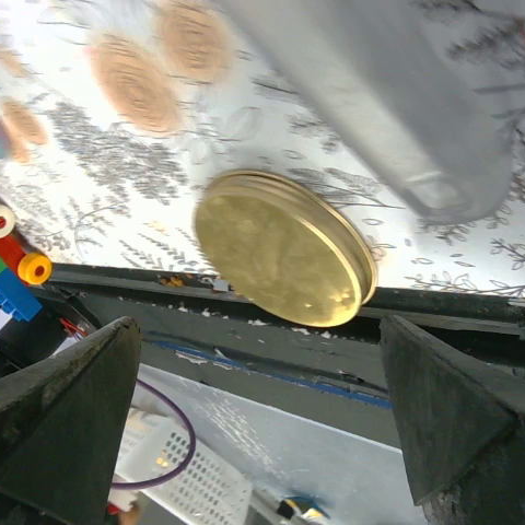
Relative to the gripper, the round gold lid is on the right.
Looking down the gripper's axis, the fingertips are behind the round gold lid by 4.7 centimeters.
